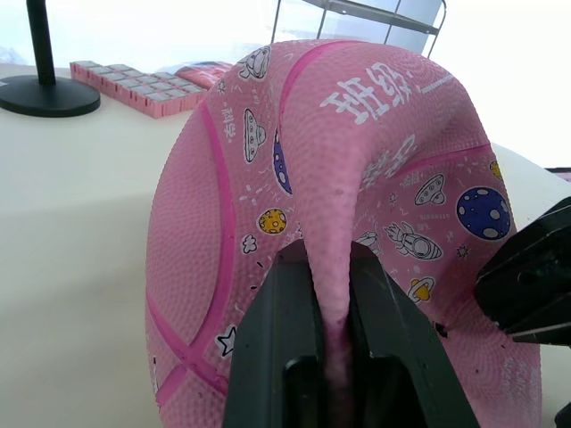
Query: Quick one: depth of the spot at (200, 312)?
A) 103 mm
B) 153 mm
C) 228 mm
D) 69 mm
Result: A
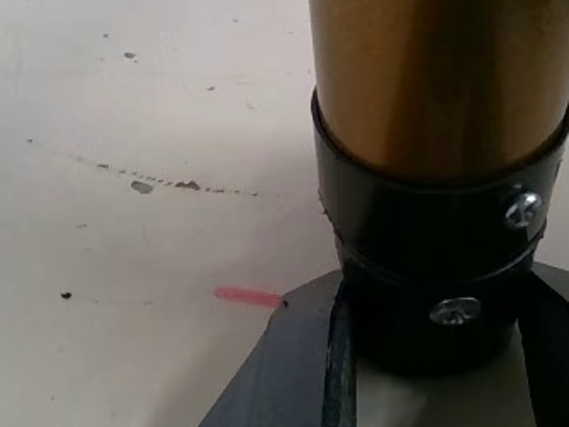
Query: Quick one: depth of the spot at (94, 320)?
A) 863 mm
B) 109 mm
C) 432 mm
D) 217 mm
Result: B
